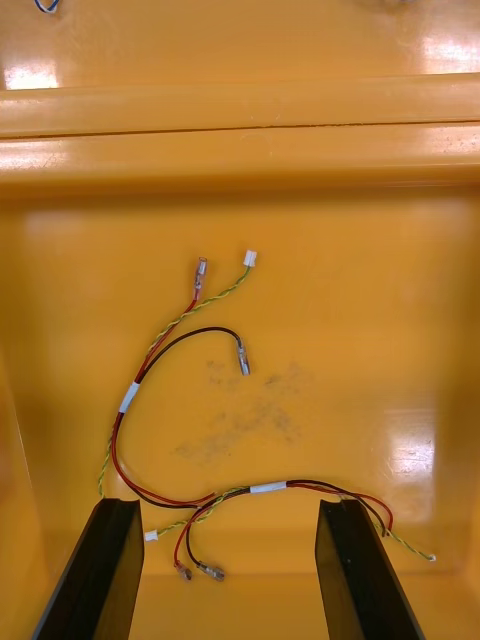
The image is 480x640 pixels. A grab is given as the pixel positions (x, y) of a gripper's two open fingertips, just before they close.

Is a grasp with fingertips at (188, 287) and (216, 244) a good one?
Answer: No

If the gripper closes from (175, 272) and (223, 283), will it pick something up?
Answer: Yes

